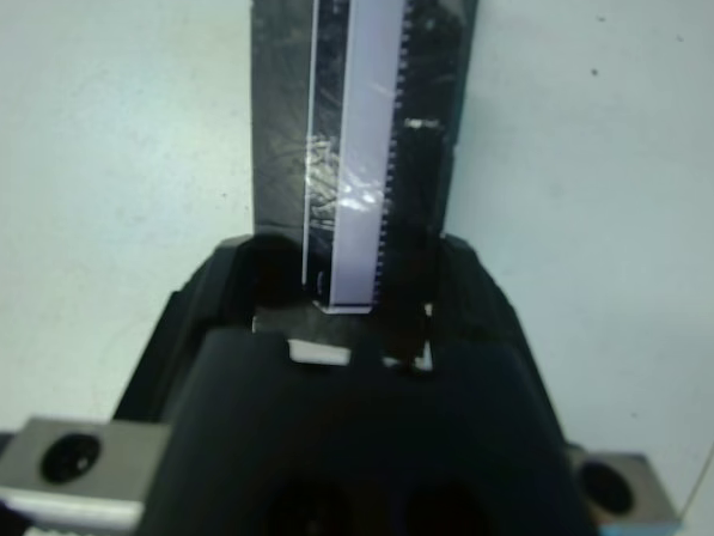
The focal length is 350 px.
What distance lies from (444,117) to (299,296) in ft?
0.208

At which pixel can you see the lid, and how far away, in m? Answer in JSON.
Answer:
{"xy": [360, 128], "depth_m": 0.093}

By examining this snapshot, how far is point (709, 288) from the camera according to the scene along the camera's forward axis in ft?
0.513

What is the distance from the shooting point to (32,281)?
13.4 cm

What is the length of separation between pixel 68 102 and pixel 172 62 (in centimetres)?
4.5

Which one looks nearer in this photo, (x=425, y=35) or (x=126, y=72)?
(x=425, y=35)

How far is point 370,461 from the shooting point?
0.142 feet

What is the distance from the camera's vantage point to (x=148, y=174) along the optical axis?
0.140 meters

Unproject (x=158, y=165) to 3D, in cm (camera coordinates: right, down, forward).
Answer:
(-8.1, -4.2, 14.0)

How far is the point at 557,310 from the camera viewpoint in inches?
5.95

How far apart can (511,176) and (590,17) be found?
0.081 m

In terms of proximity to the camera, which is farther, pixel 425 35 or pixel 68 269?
pixel 68 269

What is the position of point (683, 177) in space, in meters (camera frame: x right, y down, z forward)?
(0.143, -0.039, 0.158)

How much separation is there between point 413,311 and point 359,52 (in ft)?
0.232

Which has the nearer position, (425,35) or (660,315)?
(425,35)

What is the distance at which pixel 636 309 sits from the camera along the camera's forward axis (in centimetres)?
15.4

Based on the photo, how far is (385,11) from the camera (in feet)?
0.283

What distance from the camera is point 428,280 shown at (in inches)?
4.08
